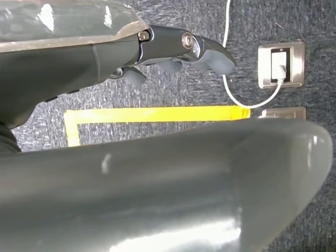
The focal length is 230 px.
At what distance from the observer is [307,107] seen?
2.277 ft

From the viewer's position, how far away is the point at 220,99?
71.2 cm

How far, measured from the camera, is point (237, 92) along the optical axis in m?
0.711

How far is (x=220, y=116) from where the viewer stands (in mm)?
710
